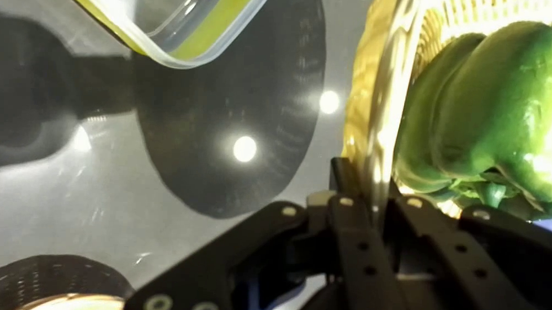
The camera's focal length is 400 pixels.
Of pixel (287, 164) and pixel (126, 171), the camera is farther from pixel (287, 164).
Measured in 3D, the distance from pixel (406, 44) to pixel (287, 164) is 282 mm.
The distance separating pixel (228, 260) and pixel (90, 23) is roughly 239 mm.
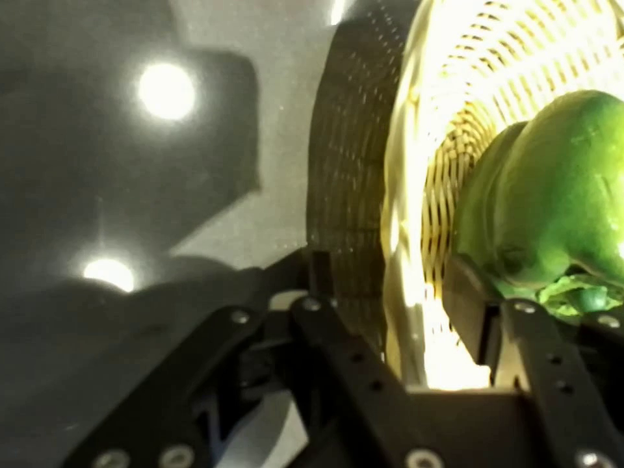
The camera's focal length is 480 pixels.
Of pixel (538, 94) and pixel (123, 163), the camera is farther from pixel (538, 94).
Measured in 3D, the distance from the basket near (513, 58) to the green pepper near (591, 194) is 101 mm.
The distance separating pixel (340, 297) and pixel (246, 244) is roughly 47 mm.
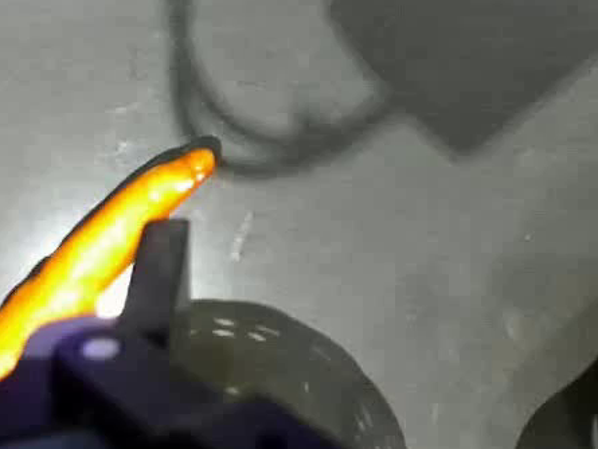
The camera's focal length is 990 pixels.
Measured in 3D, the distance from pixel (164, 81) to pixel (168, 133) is 21 mm.
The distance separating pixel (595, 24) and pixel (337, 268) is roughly 140 mm.
